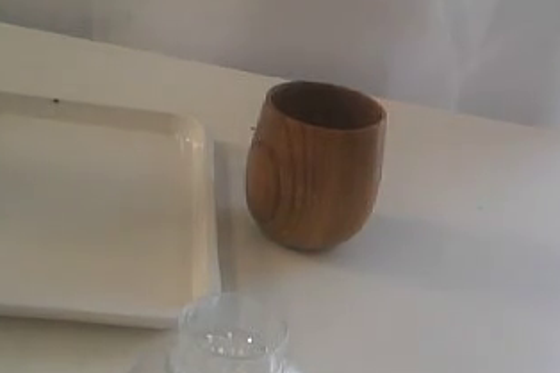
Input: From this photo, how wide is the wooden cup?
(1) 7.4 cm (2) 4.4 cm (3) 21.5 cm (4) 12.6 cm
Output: 1
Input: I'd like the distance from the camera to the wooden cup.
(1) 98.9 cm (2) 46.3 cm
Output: 2
